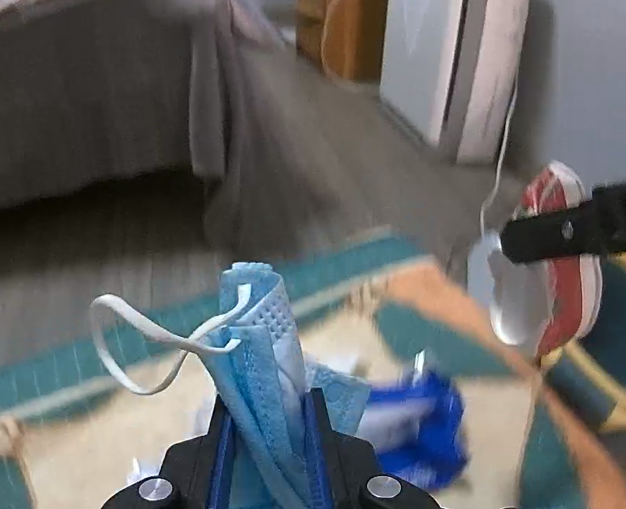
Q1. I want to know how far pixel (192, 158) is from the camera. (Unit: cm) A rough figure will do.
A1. The distance from the camera to pixel (192, 158) is 66 centimeters.

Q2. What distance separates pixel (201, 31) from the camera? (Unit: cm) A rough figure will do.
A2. Pixel (201, 31) is at a depth of 58 centimeters.

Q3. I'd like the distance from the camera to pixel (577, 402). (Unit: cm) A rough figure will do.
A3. In camera coordinates, pixel (577, 402) has a depth of 28 centimeters.

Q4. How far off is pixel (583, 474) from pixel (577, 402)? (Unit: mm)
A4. Measured in 3D, the distance from pixel (577, 402) to pixel (583, 474) is 58 millimeters.

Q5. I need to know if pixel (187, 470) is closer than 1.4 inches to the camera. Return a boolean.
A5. False

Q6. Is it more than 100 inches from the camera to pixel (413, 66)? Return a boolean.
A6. False

